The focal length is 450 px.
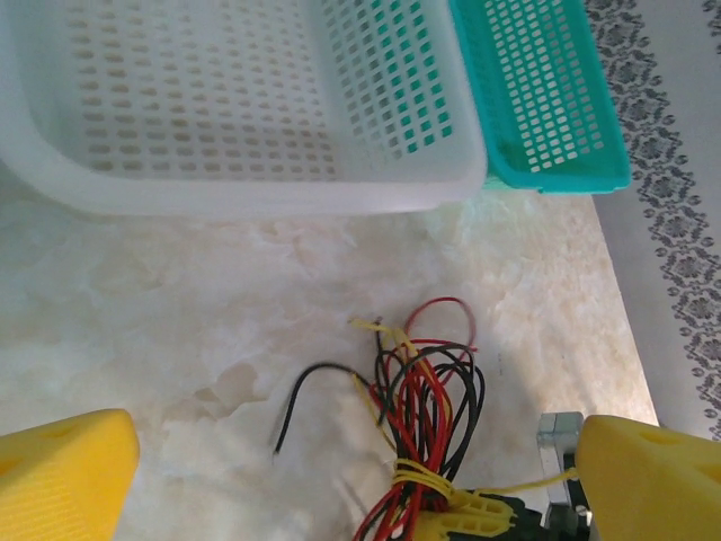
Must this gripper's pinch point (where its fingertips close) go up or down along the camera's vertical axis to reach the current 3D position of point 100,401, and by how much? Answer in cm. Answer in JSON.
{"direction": "down", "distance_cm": 3.1}

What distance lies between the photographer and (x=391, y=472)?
0.323 meters

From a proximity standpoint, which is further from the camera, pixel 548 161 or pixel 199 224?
pixel 548 161

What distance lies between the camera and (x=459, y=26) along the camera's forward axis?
30.8cm

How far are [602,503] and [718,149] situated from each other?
2.271ft

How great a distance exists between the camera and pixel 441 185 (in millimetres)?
260

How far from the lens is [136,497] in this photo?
0.225m

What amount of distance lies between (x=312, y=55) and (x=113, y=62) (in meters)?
0.155

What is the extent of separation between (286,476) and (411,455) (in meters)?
0.081

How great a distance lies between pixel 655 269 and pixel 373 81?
55.8 cm

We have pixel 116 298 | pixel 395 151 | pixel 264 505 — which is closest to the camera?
pixel 116 298

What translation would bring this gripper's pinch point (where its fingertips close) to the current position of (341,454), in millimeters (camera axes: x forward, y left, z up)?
(208, 8, -89)

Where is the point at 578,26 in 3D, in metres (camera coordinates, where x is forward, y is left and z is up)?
(0.476, -0.245, 0.269)

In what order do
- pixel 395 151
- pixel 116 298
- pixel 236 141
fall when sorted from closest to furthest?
pixel 116 298, pixel 236 141, pixel 395 151

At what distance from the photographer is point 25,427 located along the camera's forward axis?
204 mm

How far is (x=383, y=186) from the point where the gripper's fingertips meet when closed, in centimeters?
15.9

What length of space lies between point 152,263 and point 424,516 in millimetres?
228

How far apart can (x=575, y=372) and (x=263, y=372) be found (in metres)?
0.391

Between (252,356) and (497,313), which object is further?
(497,313)

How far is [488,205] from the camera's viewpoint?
0.475 metres

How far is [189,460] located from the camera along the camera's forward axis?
0.799 feet

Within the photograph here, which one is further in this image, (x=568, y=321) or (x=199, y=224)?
(x=568, y=321)

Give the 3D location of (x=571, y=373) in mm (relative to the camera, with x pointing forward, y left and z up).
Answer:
(503, -250, -113)

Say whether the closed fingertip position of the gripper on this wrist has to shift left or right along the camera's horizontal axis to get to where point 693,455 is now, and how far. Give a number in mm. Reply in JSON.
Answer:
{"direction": "right", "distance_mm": 55}

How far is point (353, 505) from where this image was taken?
11.75 inches

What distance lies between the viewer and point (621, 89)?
0.658m

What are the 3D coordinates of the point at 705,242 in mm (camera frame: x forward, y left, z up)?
(605, -487, 43)
